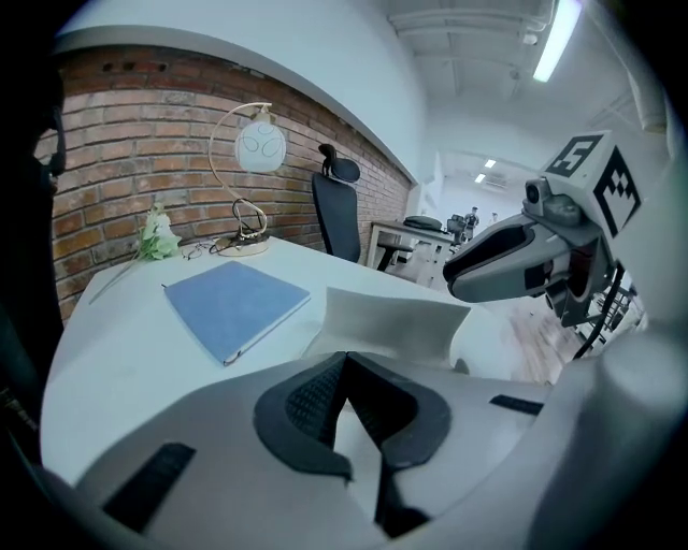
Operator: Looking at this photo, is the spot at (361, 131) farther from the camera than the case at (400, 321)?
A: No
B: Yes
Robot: B
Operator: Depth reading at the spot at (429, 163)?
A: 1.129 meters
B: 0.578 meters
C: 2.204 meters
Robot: C
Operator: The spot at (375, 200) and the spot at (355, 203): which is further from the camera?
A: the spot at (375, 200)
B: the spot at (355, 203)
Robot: A
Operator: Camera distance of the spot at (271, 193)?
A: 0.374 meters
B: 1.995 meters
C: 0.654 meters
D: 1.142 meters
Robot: C
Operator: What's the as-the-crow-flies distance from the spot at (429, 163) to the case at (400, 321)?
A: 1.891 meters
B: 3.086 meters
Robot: B
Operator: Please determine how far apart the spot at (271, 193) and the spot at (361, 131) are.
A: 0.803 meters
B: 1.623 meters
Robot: A
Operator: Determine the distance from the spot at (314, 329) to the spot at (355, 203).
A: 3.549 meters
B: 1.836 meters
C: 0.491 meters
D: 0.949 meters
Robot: D
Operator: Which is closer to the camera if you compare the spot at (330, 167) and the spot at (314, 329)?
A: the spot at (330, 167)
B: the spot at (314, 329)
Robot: B
